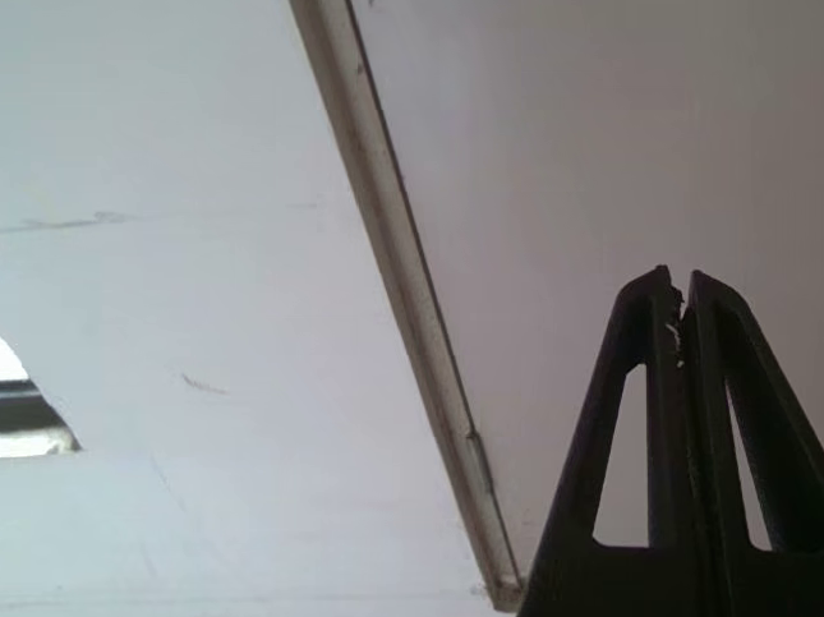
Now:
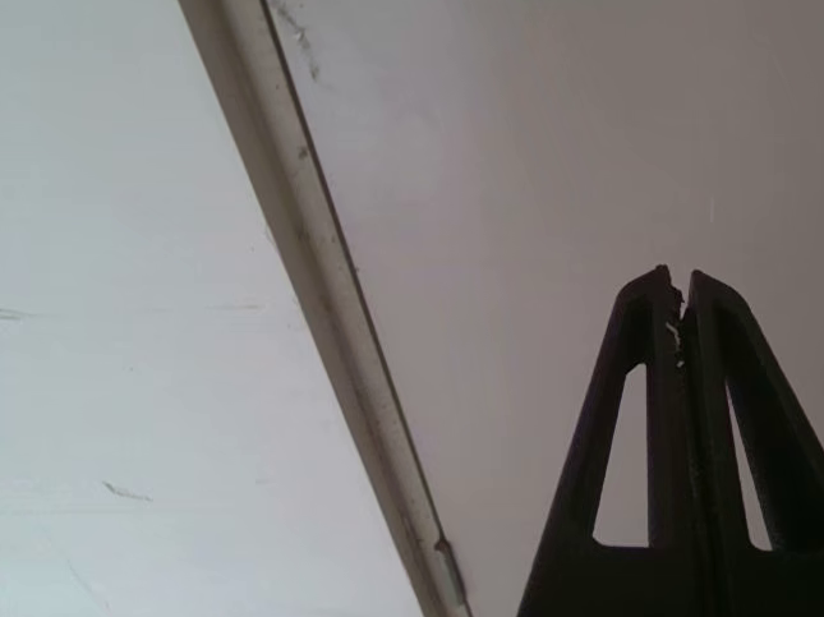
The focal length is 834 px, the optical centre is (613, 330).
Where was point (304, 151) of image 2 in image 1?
[360, 68]
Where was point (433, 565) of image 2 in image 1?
[465, 455]
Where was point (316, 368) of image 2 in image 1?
[368, 259]
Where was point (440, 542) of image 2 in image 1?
[471, 433]
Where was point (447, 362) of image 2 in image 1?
[477, 257]
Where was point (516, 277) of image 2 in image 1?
[534, 177]
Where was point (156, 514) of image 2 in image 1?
[227, 406]
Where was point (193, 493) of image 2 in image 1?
[260, 384]
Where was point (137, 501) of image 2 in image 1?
[212, 393]
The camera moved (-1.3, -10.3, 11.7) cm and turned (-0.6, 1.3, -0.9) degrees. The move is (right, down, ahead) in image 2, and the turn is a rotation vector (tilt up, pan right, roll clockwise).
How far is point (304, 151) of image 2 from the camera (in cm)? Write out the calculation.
Same point in image 1: (360, 68)
Lens distortion: small
With the camera's turn undone = (360, 68) rotated by (0.6, -1.3, 0.9) degrees = (343, 52)
Shift in y = 52 - 151 = -99 px
Pixels from centre = 52 - 330 = -278 px
Depth = (focal length * move down - pixels from centre * move ahead) / shift = (834 * (-10.3) - (-278) * 11.7) / (-99) = (-8590.2 - (-3252.6)) / (-99) = -5337.6 / (-99) = 53.9 cm
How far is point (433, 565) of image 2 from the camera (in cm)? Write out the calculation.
Same point in image 1: (465, 455)
Lens distortion: small
With the camera's turn undone = (465, 455) rotated by (0.6, -1.3, 0.9) degrees = (444, 444)
Shift in y = 444 - 565 = -121 px
Pixels from centre = 444 - 330 = 114 px
Depth = (focal length * move down - pixels from centre * move ahead) / shift = (834 * (-10.3) - 114 * 11.7) / (-121) = (-8590.2 - 1333.8) / (-121) = -9924 / (-121) = 82.0 cm
